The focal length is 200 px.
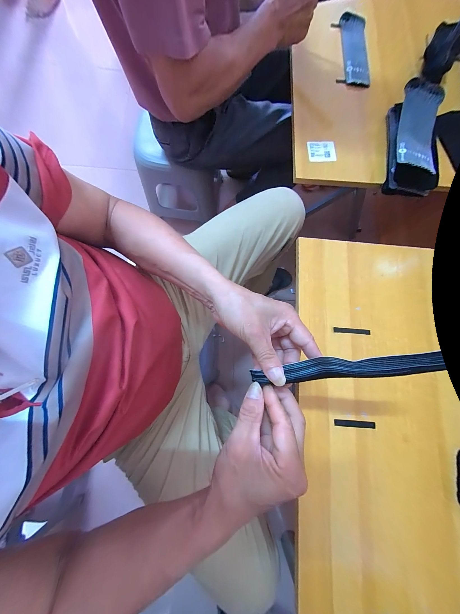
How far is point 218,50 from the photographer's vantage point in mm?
324

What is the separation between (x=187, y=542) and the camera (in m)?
0.180

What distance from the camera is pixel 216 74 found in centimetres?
33.7

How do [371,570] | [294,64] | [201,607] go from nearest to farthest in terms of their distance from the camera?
[371,570] < [294,64] < [201,607]

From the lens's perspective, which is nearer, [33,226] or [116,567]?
[33,226]

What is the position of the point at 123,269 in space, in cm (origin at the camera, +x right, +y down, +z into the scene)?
(-16.1, -5.7, 29.6)

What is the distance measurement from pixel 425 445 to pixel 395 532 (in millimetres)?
141

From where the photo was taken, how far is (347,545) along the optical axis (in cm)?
29.0

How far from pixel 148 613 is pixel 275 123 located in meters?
1.605

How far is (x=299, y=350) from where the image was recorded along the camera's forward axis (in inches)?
9.59

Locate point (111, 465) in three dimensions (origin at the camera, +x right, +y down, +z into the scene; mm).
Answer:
(-415, 555, 685)

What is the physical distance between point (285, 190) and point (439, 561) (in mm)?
678

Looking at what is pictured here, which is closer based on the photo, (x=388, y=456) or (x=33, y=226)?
(x=33, y=226)

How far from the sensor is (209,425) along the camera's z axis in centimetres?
43.0

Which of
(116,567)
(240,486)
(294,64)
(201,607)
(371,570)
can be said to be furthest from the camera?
(201,607)

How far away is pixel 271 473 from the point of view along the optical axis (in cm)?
16.8

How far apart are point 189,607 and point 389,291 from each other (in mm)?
1224

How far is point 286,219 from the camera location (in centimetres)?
39.7

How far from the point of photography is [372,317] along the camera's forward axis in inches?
14.51

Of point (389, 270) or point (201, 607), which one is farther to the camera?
point (201, 607)

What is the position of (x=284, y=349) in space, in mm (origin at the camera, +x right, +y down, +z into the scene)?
(71, 55, 252)

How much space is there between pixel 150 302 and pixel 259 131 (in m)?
0.525

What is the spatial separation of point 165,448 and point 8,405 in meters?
0.274
